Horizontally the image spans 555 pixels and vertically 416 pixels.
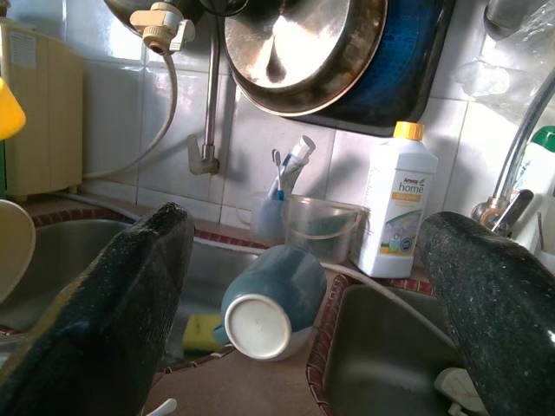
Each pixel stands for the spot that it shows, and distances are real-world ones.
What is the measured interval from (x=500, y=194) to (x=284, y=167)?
12.45 inches

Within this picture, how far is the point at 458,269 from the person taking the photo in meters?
0.084

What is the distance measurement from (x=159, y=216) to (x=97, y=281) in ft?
0.093

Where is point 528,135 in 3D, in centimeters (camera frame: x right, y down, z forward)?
(34.1, -9.1, 47.5)

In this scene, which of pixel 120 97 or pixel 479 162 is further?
pixel 120 97

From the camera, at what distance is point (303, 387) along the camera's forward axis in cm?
27.2

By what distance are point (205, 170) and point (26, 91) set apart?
0.308 m

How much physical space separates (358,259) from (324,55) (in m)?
0.299

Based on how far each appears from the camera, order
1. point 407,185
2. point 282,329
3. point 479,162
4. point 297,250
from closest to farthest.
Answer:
point 282,329
point 297,250
point 407,185
point 479,162

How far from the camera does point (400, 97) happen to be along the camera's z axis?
50.7cm

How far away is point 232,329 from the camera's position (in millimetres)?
281

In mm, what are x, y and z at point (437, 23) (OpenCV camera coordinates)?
(219, -247, 481)

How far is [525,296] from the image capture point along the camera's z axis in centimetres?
6.3

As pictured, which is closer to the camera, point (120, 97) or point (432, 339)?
point (432, 339)

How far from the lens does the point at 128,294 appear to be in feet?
0.198

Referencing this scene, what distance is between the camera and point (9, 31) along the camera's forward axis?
1.713ft

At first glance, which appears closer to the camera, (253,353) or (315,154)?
(253,353)

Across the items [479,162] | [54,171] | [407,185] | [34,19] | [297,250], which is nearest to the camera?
[297,250]

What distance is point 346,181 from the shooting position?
1.951 ft

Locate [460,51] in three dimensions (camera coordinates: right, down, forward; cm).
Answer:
(27.2, -22.6, 51.9)

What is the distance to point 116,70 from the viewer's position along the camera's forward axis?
0.675 meters

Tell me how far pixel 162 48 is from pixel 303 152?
23.6 cm

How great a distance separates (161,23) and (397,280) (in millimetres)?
470
